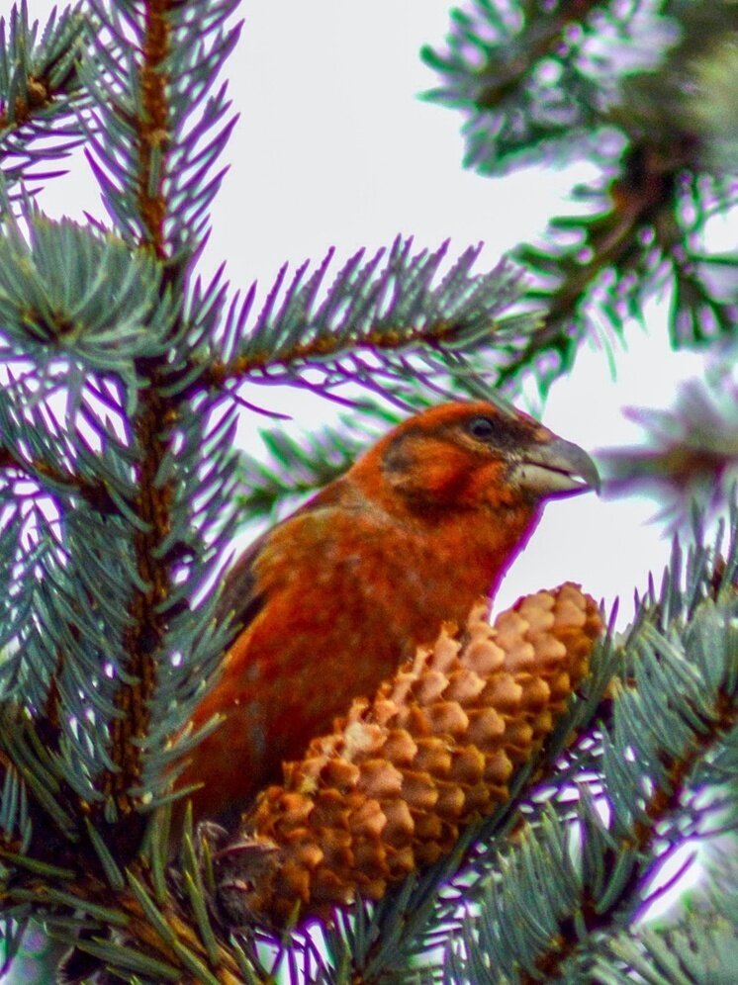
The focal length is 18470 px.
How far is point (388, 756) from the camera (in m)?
3.375
